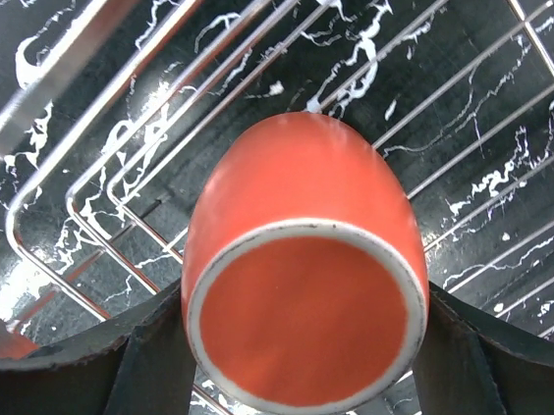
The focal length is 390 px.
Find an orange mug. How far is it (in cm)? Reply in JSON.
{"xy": [304, 280], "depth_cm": 9.0}
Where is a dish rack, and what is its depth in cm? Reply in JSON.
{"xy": [221, 59], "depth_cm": 18.9}
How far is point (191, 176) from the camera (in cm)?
21.0
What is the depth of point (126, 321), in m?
0.09
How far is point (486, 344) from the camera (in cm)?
7.8
